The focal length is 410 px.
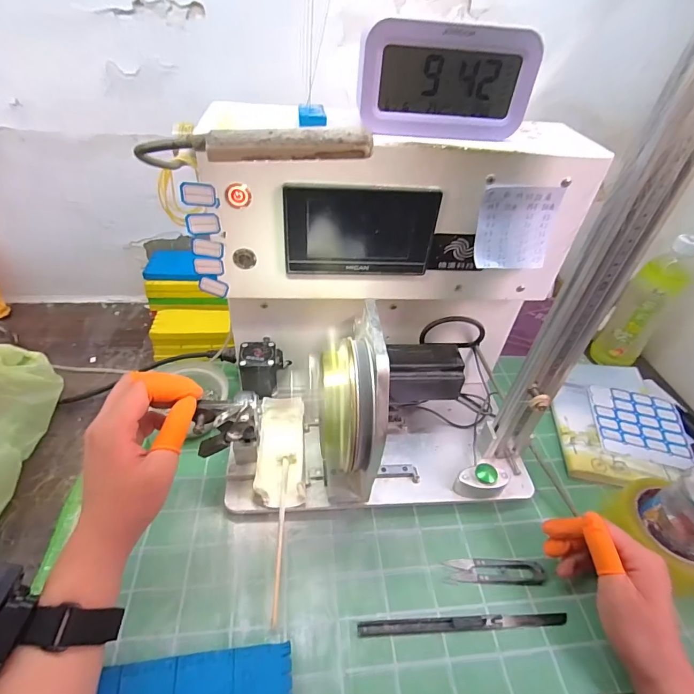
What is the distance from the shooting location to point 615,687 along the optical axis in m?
0.35

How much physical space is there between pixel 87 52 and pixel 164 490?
512 mm

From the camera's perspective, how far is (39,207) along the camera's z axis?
1.918 feet

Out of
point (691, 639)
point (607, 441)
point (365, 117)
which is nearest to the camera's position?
point (365, 117)

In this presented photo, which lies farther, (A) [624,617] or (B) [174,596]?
(B) [174,596]

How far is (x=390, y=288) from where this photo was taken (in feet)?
1.39

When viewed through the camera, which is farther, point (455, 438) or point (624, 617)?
point (455, 438)

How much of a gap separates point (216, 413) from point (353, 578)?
210 millimetres

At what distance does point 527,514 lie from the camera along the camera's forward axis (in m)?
0.46

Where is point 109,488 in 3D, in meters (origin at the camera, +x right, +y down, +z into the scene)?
(-0.182, 0.109, 0.311)

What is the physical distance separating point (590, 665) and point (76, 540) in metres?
0.44

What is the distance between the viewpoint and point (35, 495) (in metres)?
0.43

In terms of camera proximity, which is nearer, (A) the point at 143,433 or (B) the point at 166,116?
(A) the point at 143,433

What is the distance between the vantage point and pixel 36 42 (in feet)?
1.55

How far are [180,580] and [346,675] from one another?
6.79 inches

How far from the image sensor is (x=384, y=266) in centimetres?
39.5

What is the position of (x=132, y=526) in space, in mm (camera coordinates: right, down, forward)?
(-168, 140, 318)

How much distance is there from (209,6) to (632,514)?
72.3 cm

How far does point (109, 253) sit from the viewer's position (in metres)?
0.64

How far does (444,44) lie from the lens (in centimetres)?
30.3

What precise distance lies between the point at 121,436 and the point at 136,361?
309mm

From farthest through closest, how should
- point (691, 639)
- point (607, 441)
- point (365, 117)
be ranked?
point (607, 441)
point (691, 639)
point (365, 117)

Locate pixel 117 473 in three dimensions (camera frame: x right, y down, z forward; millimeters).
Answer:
(-177, 98, 314)
